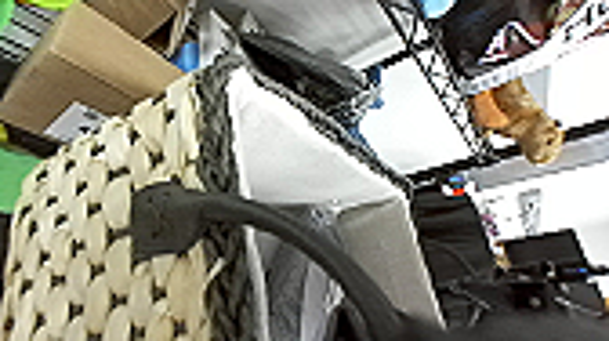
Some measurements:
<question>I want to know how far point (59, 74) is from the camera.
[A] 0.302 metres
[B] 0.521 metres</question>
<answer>A</answer>
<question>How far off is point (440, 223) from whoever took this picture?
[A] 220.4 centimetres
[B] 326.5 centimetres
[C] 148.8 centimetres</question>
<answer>C</answer>
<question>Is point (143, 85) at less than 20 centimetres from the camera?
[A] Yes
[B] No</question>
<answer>B</answer>
